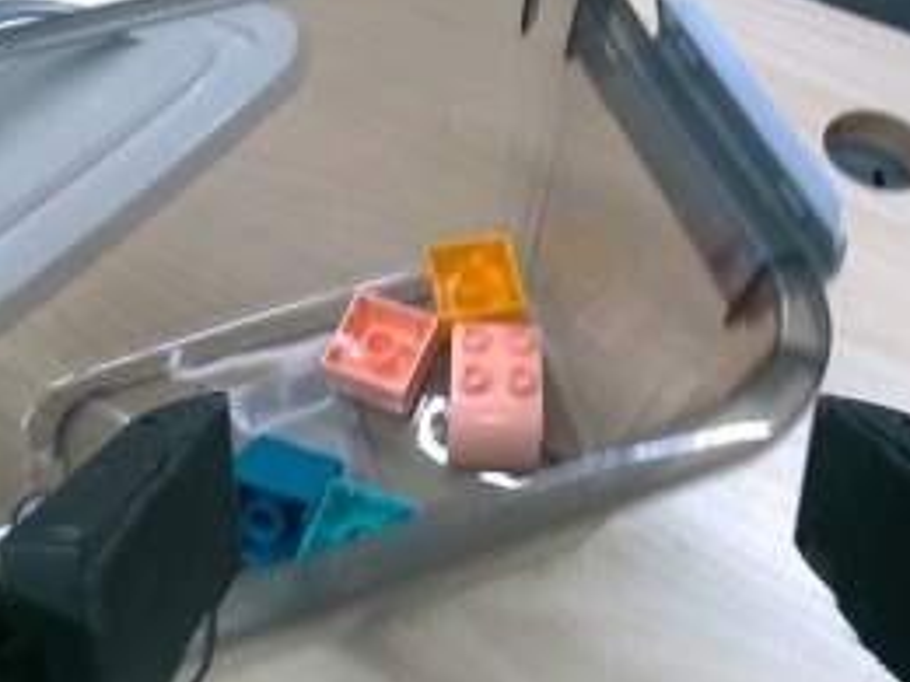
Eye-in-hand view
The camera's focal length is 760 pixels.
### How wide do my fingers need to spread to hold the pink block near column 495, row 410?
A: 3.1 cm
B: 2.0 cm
A

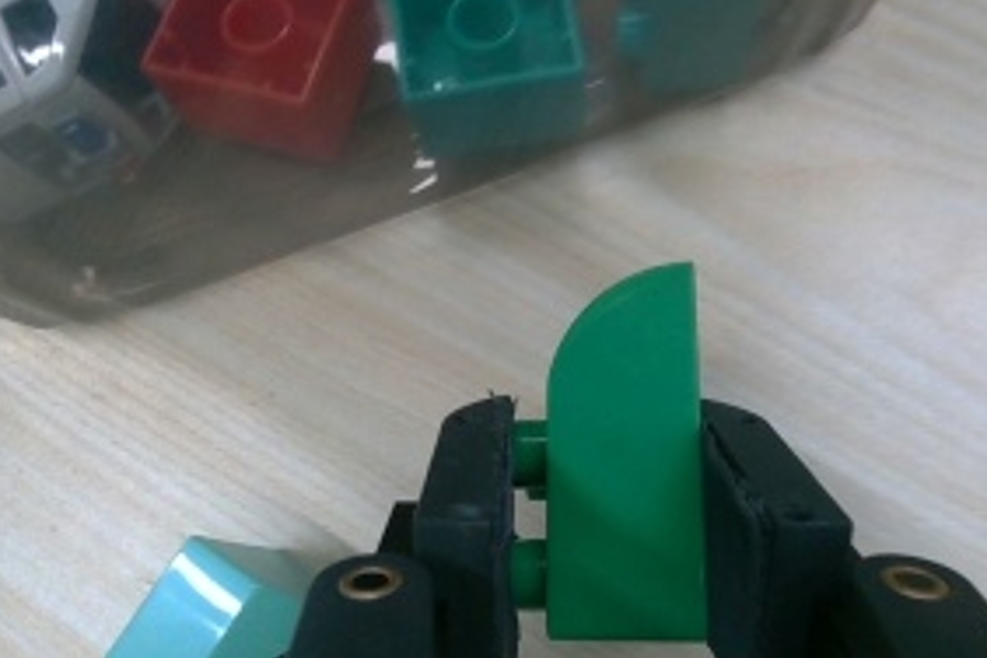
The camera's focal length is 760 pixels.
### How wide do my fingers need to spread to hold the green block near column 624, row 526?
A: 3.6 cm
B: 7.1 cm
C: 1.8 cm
C

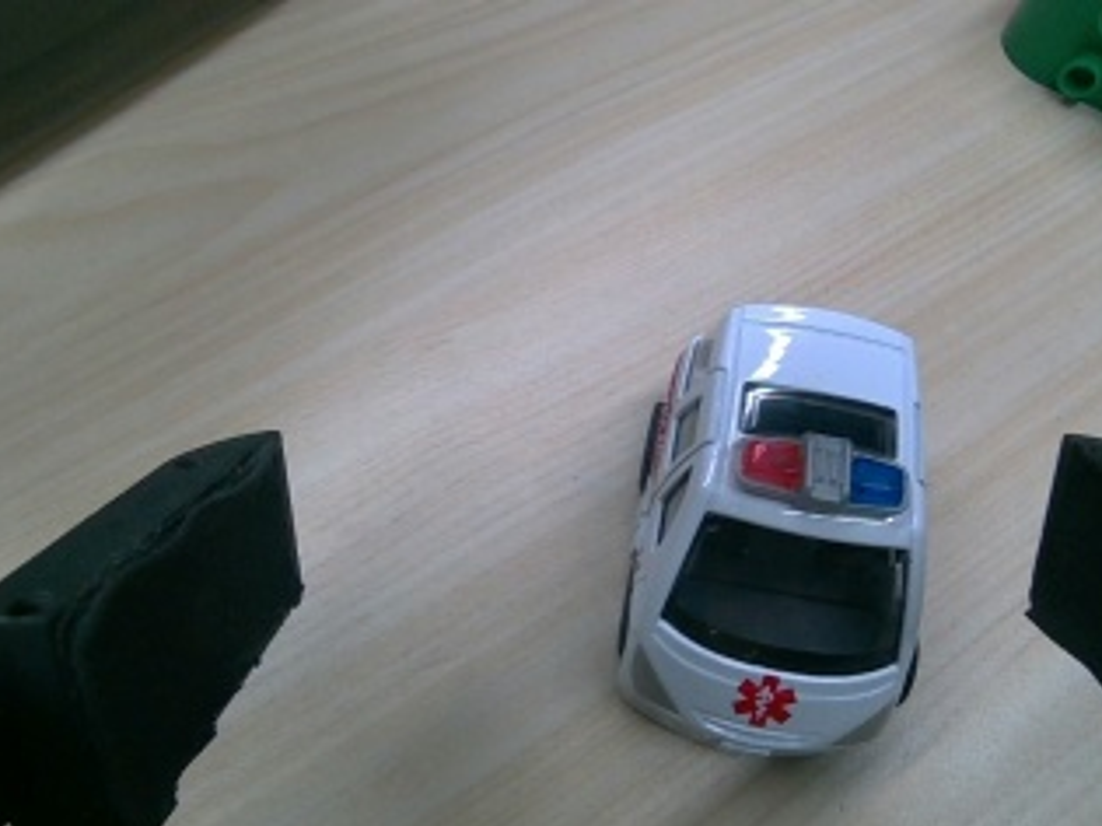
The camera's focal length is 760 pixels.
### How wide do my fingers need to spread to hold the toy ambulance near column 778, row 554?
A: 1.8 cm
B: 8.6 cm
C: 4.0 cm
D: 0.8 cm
C

